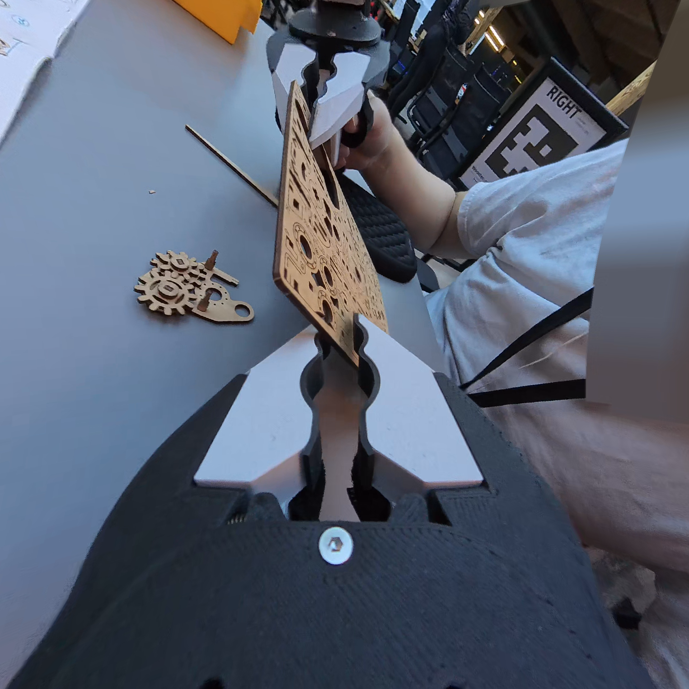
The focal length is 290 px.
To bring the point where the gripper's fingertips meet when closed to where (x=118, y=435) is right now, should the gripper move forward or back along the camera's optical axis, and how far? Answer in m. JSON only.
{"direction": "back", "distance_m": 0.028}

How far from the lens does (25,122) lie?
169mm

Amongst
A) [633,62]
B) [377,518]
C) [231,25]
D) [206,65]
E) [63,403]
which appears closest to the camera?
[63,403]

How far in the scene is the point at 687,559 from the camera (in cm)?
20.5

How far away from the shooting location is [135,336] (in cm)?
14.8

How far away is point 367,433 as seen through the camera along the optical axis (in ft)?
0.245

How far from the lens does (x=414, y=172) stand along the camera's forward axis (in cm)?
39.3

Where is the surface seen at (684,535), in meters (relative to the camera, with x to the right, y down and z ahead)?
(0.242, 0.136, 0.205)

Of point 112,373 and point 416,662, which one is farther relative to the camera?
point 112,373

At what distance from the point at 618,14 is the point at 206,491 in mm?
8041

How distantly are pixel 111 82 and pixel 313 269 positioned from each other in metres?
0.263

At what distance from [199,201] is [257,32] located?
0.478m

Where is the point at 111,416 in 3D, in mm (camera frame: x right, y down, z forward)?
(-102, 32, 127)

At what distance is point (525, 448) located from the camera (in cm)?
28.2

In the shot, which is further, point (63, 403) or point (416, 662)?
point (63, 403)

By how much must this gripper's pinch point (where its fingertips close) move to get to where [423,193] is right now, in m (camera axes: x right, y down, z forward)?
(0.113, -0.200, 0.256)

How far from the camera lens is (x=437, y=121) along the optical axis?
276.5 cm

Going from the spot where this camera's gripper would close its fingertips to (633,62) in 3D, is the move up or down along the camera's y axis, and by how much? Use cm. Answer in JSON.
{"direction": "up", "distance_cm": 456.9}

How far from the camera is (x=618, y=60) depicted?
490.6cm

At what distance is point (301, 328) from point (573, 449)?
258 millimetres

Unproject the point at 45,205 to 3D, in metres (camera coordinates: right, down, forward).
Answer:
(-0.159, -0.074, 0.153)

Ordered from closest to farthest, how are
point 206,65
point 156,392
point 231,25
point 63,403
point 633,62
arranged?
point 63,403 < point 156,392 < point 206,65 < point 231,25 < point 633,62

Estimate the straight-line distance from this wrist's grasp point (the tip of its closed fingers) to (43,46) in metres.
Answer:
0.286

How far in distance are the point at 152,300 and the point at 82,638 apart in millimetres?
143

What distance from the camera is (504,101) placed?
1.831m

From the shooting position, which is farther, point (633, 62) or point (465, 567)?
point (633, 62)

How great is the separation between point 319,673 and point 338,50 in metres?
0.326
